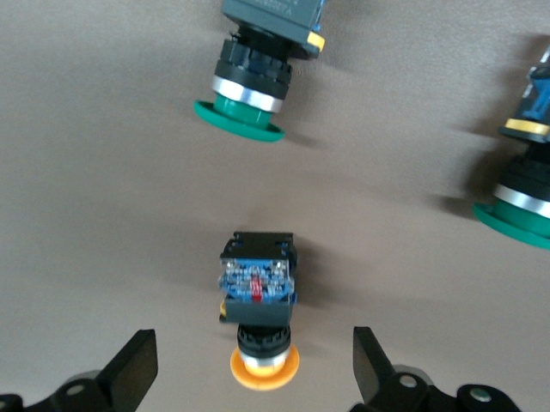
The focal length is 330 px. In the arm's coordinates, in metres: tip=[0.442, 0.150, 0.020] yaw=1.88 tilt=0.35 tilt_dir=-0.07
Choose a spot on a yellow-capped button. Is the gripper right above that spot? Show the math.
Yellow-capped button: at (257, 287)
Where the gripper would land: (258, 328)
Offset right in the picture ≈ 0.000 m
Offset up in the picture ≈ 0.024 m
Picture right, in the arm's axes = (cos(yaw), sin(yaw)) = (cos(1.88), sin(1.88)) = (-0.304, 0.953)
Picture up, in the arm's axes = (-sin(yaw), cos(yaw)) = (-0.953, -0.304)
Move = offset right × picture right + offset up × picture up = 0.000 × (-0.304, 0.953) + 0.024 × (-0.953, -0.304) = (-0.023, -0.007) m
New position = tip + move = (0.442, 0.150) + (-0.023, -0.007) = (0.419, 0.143) m
Distance to move = √((-0.023)² + (-0.007)²) = 0.024 m
Lined up (within 0.02 m)? 0.024 ≥ 0.02, so no
